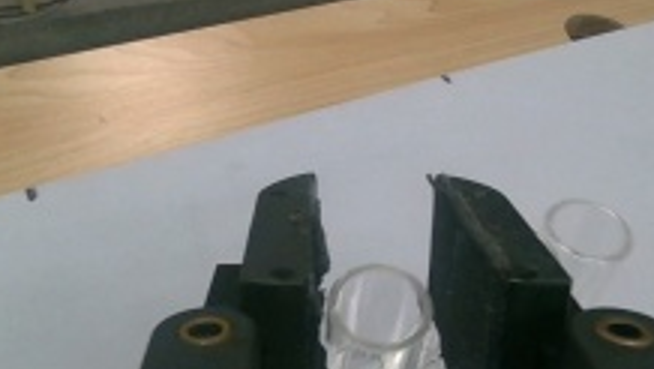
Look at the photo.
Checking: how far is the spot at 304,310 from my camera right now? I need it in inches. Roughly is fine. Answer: 3 in.
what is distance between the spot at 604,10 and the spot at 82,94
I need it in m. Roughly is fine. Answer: 0.34 m.
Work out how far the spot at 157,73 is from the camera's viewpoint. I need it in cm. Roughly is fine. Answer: 33 cm.
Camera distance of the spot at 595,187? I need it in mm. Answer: 294 mm.
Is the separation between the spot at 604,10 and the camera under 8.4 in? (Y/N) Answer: N.
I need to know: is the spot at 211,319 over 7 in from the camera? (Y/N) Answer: N.
